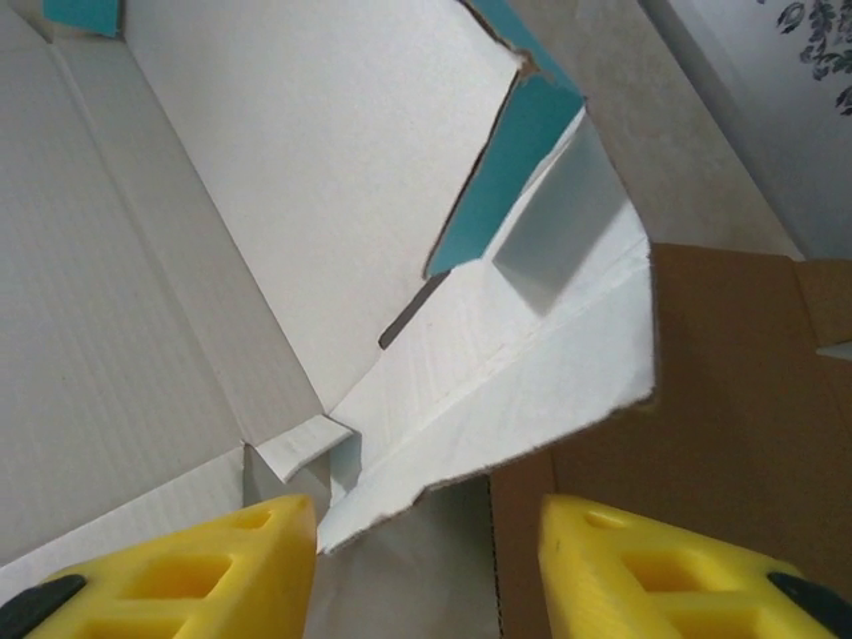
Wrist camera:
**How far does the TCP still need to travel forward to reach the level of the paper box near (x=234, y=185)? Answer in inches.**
5.0 in

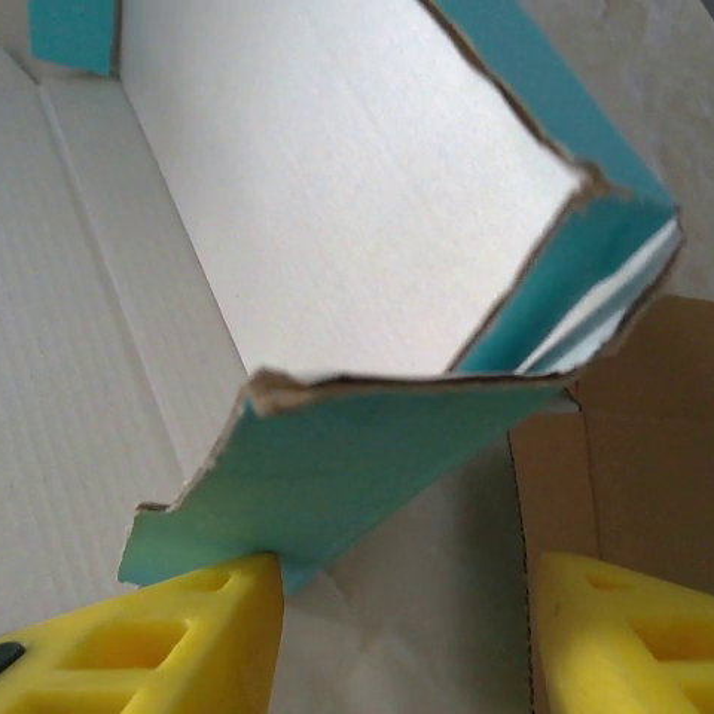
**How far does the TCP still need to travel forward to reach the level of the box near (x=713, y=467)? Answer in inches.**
3.5 in

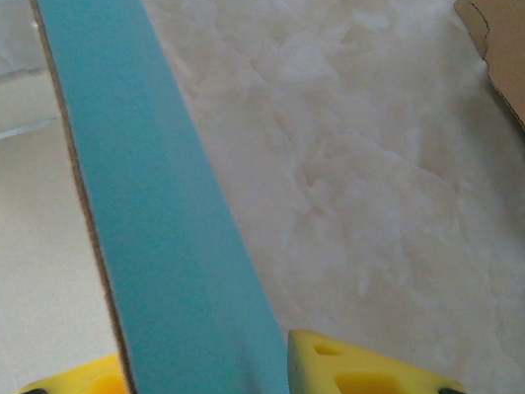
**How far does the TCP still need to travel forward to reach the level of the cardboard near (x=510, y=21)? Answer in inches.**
9.3 in

